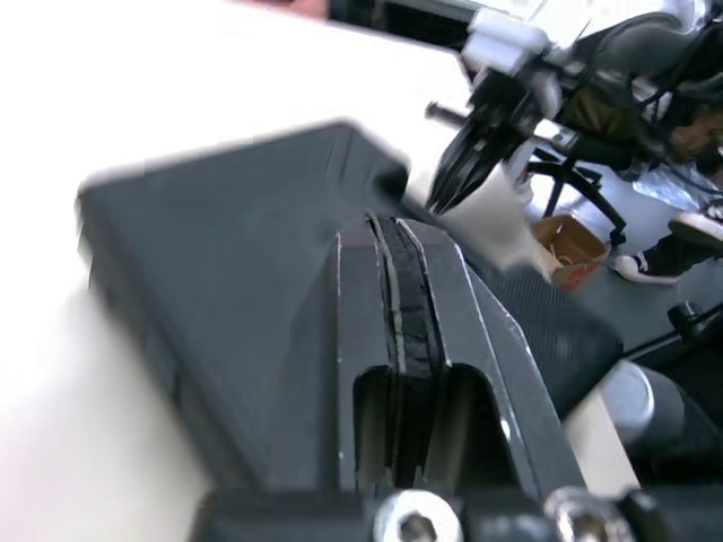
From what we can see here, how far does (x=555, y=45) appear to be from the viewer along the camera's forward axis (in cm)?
29.9

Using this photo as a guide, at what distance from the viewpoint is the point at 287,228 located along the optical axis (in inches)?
9.13

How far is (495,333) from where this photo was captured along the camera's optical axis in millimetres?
62

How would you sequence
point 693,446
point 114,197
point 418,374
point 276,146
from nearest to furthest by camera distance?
point 418,374
point 114,197
point 276,146
point 693,446

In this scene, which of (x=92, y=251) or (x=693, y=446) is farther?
(x=693, y=446)

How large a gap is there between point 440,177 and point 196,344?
219 mm

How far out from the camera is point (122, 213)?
0.652 ft

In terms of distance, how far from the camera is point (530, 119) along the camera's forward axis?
1.012 ft

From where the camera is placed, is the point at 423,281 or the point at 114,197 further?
the point at 114,197

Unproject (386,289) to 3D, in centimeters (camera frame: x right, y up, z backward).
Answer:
(0.4, -0.3, -6.7)

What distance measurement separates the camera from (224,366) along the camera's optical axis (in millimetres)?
170

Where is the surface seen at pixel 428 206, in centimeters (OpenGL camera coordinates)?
(4.9, 4.8, -33.1)

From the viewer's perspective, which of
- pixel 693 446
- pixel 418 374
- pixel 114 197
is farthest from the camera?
pixel 693 446

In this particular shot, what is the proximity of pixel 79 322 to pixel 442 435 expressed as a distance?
0.206 metres

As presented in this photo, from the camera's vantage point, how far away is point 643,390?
1.307 feet

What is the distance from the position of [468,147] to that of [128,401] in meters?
0.261

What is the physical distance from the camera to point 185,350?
0.169 metres

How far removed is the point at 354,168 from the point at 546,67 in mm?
146

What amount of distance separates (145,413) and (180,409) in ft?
0.074

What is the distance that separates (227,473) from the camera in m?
0.159

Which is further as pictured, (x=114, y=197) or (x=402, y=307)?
(x=114, y=197)

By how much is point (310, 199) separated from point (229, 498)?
8.33 inches

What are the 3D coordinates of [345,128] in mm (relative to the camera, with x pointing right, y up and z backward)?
(-12, 102, -318)
